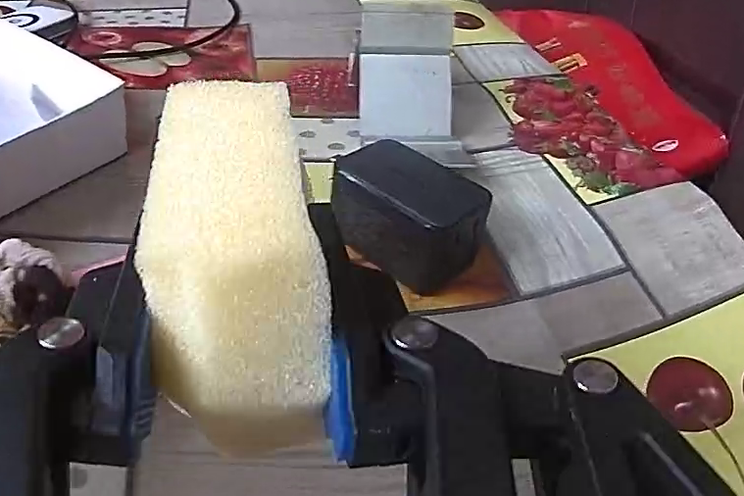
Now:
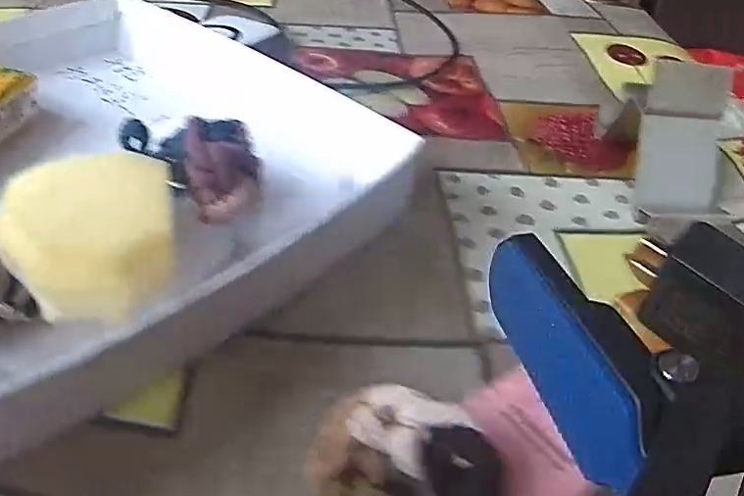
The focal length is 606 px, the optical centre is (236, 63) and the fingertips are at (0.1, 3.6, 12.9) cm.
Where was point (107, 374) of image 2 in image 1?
out of view
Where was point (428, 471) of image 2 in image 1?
[17, 298]
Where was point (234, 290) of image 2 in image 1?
out of view
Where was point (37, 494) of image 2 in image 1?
out of view
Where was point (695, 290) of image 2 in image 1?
[353, 192]
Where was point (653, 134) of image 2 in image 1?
[369, 71]
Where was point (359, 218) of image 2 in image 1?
[59, 143]
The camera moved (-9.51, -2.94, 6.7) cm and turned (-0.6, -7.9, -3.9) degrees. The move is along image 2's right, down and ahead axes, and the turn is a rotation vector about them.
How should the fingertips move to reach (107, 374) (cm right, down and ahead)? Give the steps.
Match in image 1: out of view, so can't triangulate
Depth ≈ 15.7 cm
Right of the camera ≈ -3.8 cm
Down from the camera ≈ 9.1 cm
Offset = (right, down, depth) − fingertips = (-3.8, 9.1, 15.7) − (0.1, 3.6, 12.9) = (-3.9, 5.5, 2.8) cm
If I closed now, would that point be between the fingertips? no
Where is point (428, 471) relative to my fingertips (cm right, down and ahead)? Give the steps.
Match in image 1: (17, 298)
Lens distortion: too large to triangulate
Depth ≈ 11.5 cm
Right of the camera ≈ 4.6 cm
Down from the camera ≈ 9.7 cm
Offset = (right, down, depth) − fingertips = (4.6, 9.7, 11.5) − (0.1, 3.6, 12.9) = (4.5, 6.1, -1.4) cm
If I closed now, would that point be between the fingertips? no
